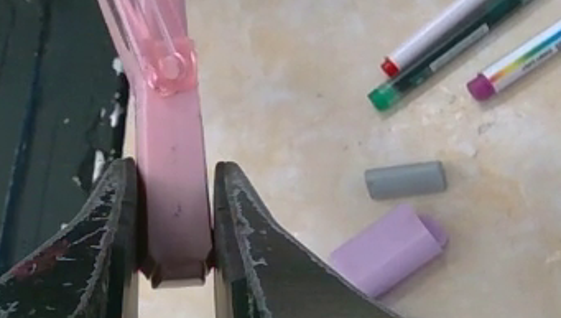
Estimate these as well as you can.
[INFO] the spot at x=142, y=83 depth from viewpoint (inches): 5.2
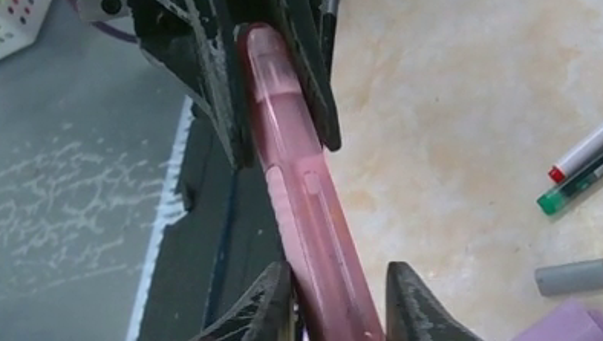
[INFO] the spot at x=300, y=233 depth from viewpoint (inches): 5.3
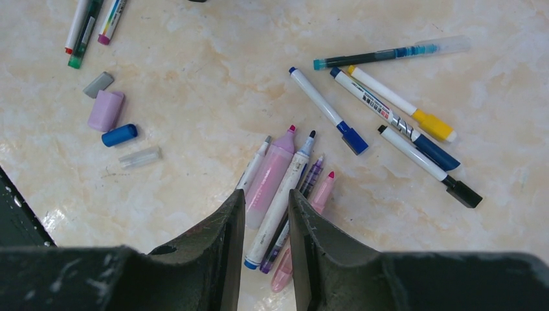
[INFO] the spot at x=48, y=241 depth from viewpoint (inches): 11.5
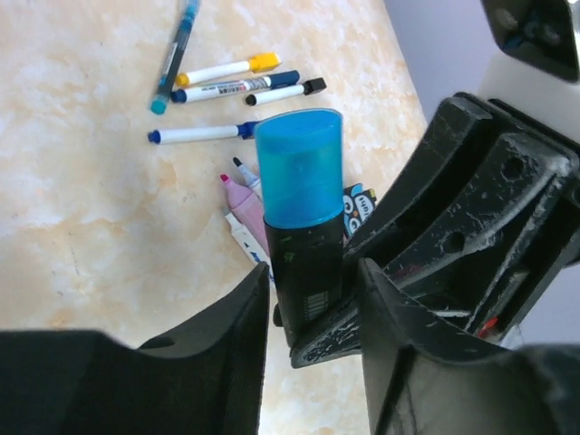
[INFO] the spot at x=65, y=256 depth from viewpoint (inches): 9.0
